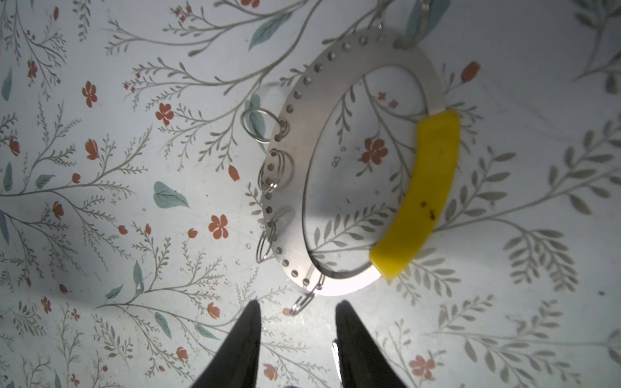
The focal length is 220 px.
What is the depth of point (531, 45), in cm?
9.0
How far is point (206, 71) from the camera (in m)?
0.14
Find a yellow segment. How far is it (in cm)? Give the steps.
Position in the image: (427, 188)
Endpoints: (388, 279), (451, 110)
Size in the image = sqrt((451 - 388)^2 + (279 - 110)^2) = 180 px
True size: about 8.2 cm
Distance = focal length * true size / size in the image = 220 * 8.2 / 180 = 10.0 cm
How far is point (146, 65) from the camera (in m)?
0.15
